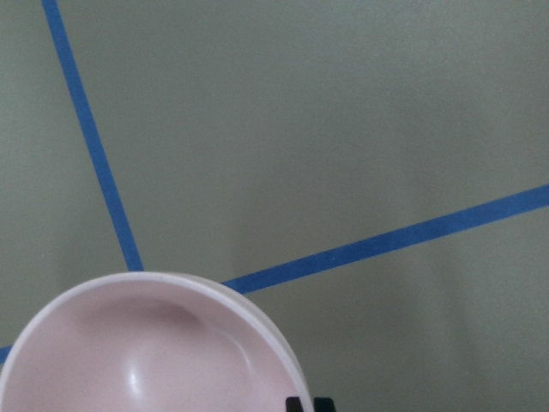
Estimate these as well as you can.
How far into the scene is the spot at (29, 318), counting from the camera? Tell me briefly. About 27.0 centimeters from the camera.
How far into the scene is the spot at (260, 160), counting from the camera? Tell me briefly. About 22.8 centimeters from the camera.
How far into the scene is the spot at (374, 135), counting from the camera? Tell me briefly. About 21.3 centimeters from the camera.
